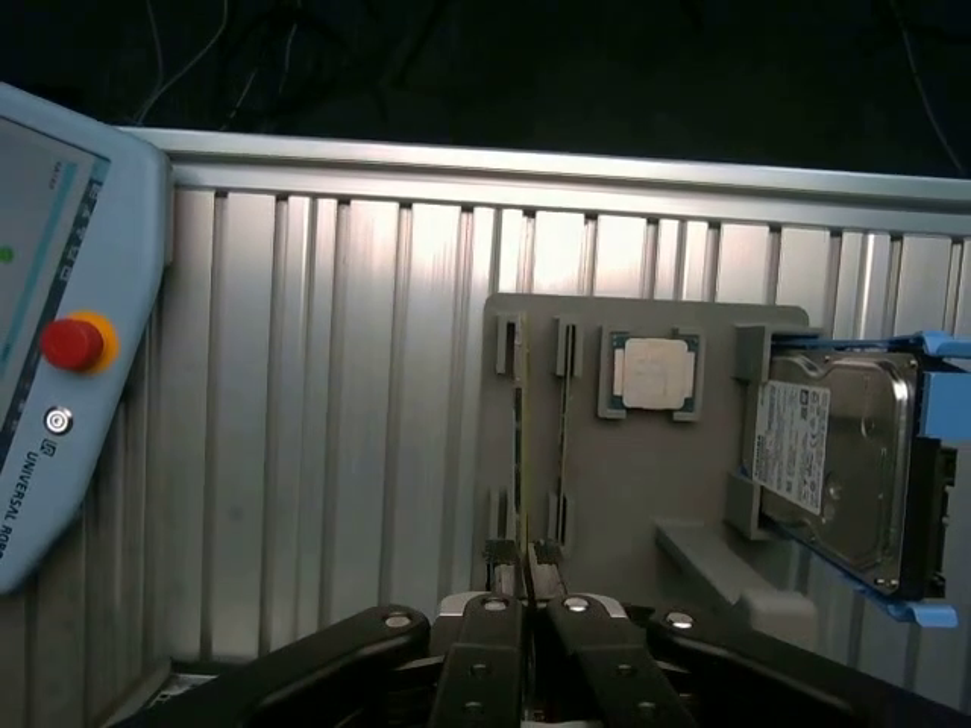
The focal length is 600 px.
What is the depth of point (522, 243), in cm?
38.7
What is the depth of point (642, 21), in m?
1.201
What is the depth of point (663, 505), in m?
0.384
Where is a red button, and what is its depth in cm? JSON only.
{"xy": [72, 345], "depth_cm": 33.0}
